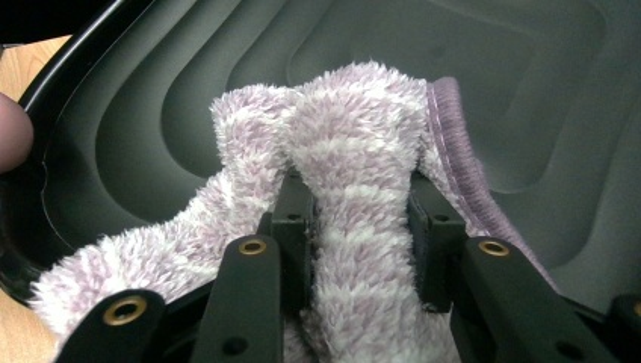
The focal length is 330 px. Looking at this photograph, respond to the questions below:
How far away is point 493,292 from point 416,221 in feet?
0.10

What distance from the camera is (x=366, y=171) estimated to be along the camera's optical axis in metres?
0.10

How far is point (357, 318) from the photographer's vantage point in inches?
3.36

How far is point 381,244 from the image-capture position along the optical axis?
0.302ft

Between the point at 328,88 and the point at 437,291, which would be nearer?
the point at 437,291

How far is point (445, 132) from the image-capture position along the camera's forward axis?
12.5 cm

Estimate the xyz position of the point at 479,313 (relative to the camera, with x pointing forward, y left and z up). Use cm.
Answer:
(6.8, -3.3, -2.8)

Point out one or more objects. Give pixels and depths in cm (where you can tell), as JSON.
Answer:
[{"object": "cloth", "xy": [356, 136], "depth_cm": 10.3}, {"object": "tray", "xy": [516, 91]}]

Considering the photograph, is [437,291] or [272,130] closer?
[437,291]

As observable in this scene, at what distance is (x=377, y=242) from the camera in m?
0.09

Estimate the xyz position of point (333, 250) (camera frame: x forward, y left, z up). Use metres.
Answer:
(0.093, -0.004, -0.020)

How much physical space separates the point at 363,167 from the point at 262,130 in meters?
0.05

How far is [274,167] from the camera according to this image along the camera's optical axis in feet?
0.41

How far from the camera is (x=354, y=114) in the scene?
0.11 m

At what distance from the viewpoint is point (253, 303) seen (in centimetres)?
6.0

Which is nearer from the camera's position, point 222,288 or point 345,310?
point 222,288

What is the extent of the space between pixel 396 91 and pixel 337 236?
0.195 feet
